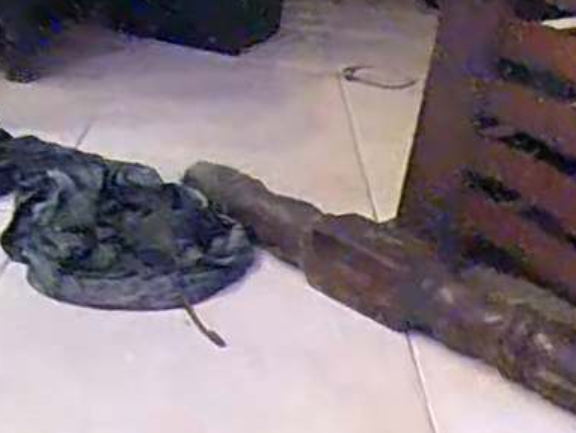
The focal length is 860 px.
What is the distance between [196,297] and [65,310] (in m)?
0.134

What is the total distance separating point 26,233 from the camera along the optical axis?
90.9 centimetres

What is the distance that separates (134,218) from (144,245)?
0.107ft

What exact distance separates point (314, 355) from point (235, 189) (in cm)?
21.7

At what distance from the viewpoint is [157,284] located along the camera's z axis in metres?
0.870

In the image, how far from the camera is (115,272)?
0.859 m

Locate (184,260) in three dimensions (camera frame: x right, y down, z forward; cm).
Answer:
(-10.9, 4.6, 90.7)

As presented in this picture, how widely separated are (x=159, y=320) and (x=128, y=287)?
0.051 m

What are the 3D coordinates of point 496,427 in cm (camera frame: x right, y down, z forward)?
(17.9, 18.1, 73.3)

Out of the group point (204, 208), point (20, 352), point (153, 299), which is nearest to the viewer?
point (20, 352)

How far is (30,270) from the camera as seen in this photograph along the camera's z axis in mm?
863

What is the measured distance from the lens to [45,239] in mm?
902

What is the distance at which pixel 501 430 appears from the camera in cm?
73.0

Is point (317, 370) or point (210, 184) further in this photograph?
point (210, 184)

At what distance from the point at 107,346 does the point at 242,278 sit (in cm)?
16.1

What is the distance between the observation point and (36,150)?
108.4 cm

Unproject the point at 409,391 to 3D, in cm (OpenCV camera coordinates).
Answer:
(11.2, 16.1, 79.1)

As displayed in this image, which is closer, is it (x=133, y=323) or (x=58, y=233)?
(x=133, y=323)

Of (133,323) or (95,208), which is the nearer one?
(133,323)

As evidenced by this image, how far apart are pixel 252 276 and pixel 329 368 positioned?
0.438 ft

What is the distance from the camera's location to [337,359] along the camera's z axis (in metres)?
0.832

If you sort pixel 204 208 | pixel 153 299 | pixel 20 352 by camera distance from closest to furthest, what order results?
pixel 20 352, pixel 153 299, pixel 204 208

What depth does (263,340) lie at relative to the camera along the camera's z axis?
83.9 cm
